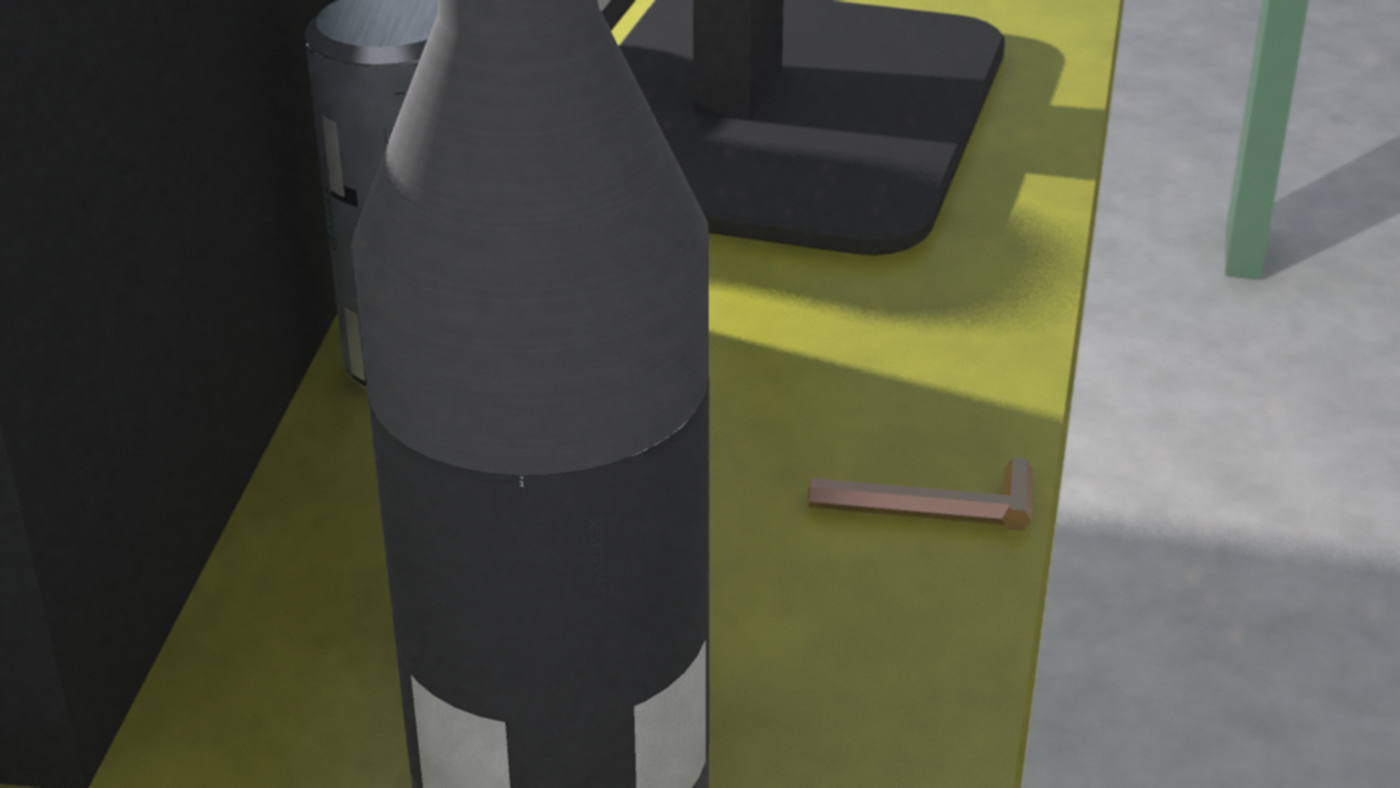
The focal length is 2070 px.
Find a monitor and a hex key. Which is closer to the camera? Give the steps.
Monitor: at (813, 112), depth ≈ 88.5 cm
Hex key: at (934, 500), depth ≈ 65.9 cm
Compare the depths: 65.9 < 88.5
Closer: hex key
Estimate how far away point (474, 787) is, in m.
0.486
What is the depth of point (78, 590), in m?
0.548
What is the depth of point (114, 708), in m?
0.579
